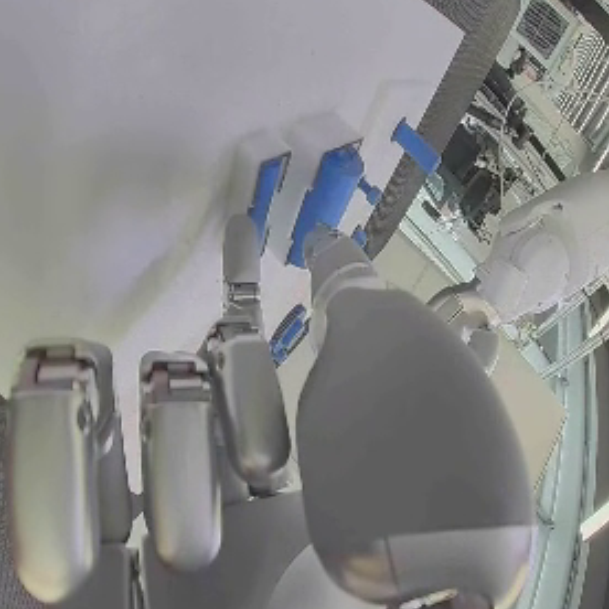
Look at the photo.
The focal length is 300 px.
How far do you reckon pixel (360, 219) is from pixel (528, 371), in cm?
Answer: About 123.4 cm
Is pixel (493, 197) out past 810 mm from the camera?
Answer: Yes
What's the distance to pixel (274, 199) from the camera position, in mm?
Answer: About 137 mm
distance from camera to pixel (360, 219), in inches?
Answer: About 12.8 in
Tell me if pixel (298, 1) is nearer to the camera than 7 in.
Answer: Yes
